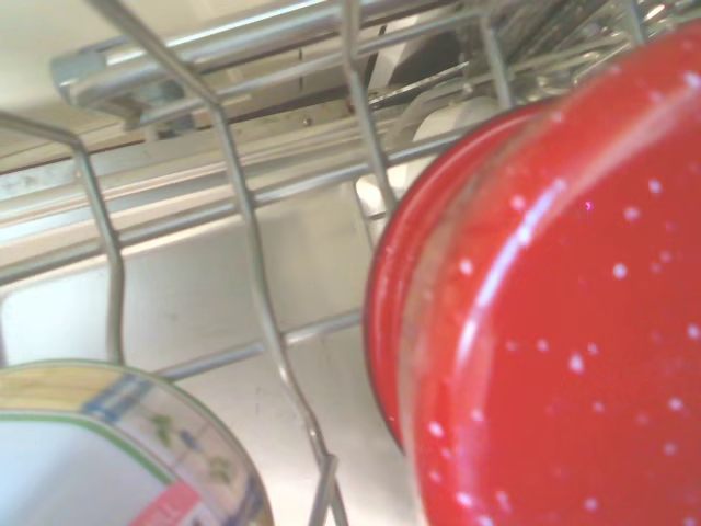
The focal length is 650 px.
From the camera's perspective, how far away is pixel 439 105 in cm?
43.9

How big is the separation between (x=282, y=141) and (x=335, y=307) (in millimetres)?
126

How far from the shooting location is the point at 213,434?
126 mm

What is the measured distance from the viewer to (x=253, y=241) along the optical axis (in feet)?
0.51

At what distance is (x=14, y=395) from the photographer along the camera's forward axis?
114 millimetres

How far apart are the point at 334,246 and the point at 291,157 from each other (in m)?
0.07

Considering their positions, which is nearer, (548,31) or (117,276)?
(117,276)

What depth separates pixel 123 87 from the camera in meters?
0.13

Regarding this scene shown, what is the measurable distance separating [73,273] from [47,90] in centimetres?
11.8

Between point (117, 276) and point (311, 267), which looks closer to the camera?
point (117, 276)

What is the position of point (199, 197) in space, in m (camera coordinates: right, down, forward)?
(-0.111, -0.048, 0.454)

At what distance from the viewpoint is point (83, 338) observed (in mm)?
440

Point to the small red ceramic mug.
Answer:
(570, 329)

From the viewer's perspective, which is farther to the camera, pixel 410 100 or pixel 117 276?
pixel 410 100

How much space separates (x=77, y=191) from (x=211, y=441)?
0.37 m

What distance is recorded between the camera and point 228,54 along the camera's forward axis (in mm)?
127

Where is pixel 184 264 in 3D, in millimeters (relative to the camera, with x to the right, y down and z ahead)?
(-125, -2, 467)

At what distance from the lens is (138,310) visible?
462 mm
